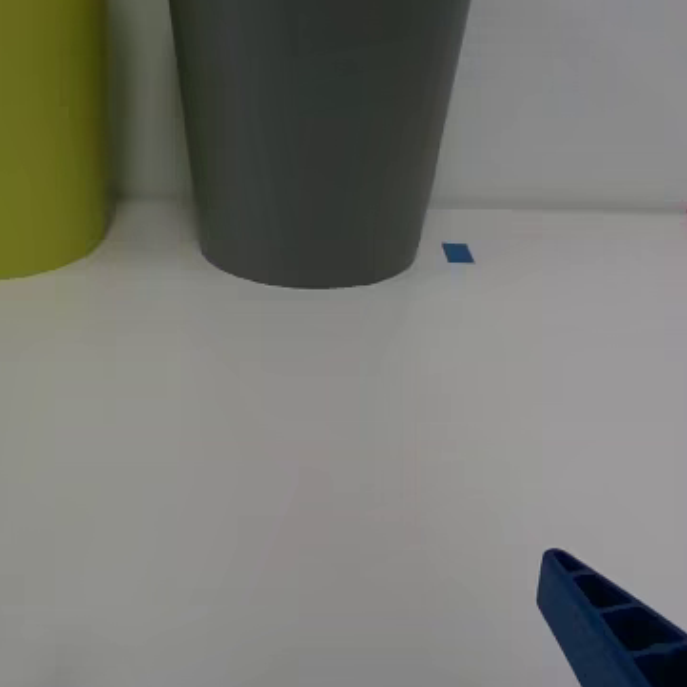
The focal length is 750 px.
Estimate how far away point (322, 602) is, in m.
0.257
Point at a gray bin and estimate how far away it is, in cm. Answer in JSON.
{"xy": [316, 59], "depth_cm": 40.1}
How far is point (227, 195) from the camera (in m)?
0.469
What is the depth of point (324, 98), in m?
0.414
